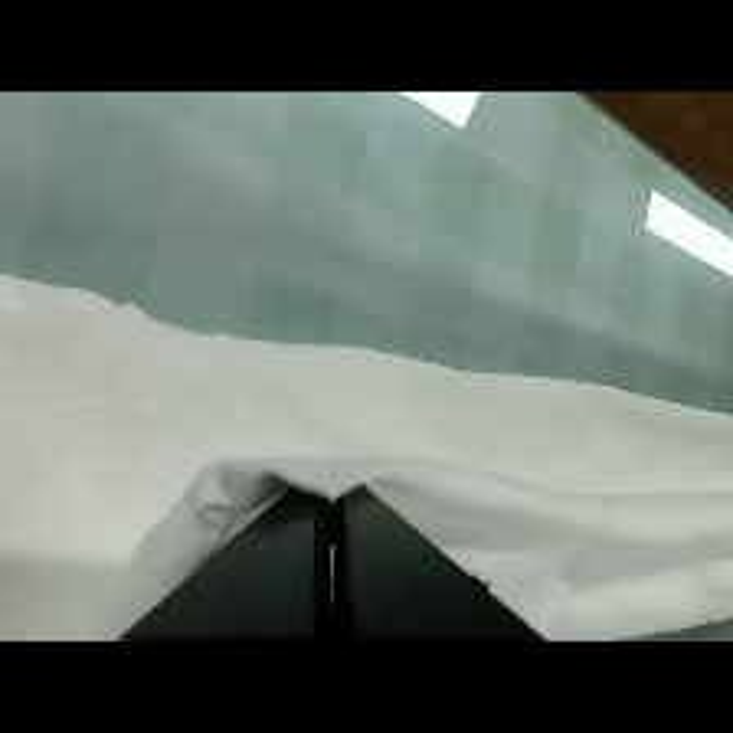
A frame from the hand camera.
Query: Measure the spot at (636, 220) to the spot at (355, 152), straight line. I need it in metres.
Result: 0.212 metres
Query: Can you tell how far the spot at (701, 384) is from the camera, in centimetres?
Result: 50.5 centimetres
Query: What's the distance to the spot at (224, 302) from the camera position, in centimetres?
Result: 26.8 centimetres
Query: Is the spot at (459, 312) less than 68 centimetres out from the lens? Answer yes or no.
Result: yes
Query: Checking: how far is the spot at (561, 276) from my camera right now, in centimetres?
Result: 39.7 centimetres
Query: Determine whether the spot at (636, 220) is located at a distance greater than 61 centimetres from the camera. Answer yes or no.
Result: no
